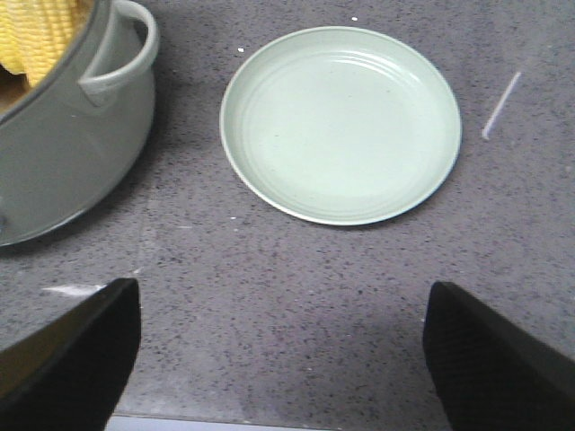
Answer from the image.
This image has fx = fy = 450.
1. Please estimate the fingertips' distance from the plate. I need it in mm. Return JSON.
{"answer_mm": 292}
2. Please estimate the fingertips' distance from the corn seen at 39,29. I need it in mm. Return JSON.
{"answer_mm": 274}
